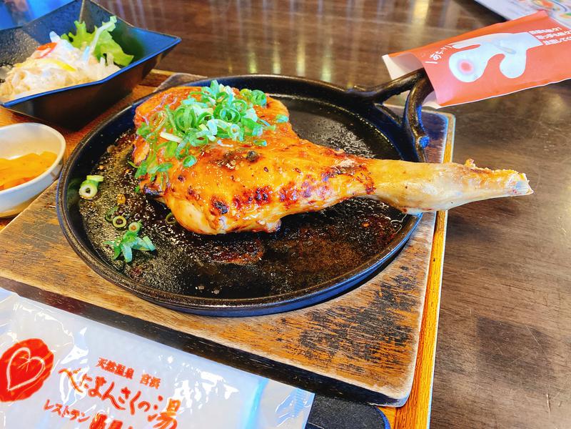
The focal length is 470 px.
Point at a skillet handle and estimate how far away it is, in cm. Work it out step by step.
Position in the image: (410, 105)
Endpoints: (390, 81), (424, 159)
Size in pixels = sqrt((424 - 390)**2 + (159 - 81)**2) = 85 px
True size ~ 5.3 cm
Distance from the camera = focal length * true size / size in pixels = 470 * 5.3 / 85 = 29.3 cm
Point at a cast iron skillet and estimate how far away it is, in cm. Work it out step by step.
Position in the image: (254, 257)
Endpoints: (80, 254), (422, 157)
Size in pixels = sqrt((422 - 80)**2 + (254 - 157)**2) = 355 px
True size ~ 19.9 cm
Distance from the camera = focal length * true size / size in pixels = 470 * 19.9 / 355 = 26.3 cm
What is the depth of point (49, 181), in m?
0.299
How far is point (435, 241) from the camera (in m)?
0.263
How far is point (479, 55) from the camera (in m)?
0.301
